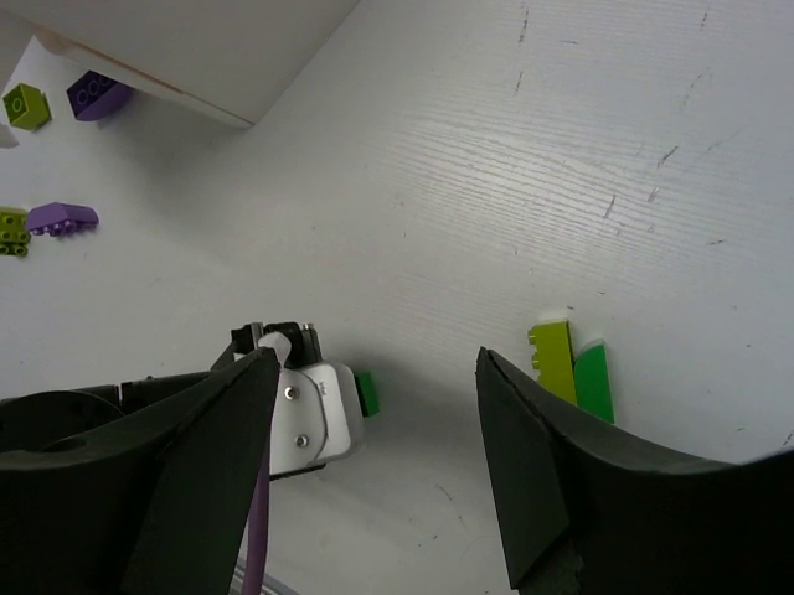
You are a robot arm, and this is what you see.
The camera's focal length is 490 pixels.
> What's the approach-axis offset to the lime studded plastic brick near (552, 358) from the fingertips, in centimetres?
I'd say 8.0 cm.
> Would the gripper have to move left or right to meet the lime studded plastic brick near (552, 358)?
The lime studded plastic brick near (552, 358)? right.
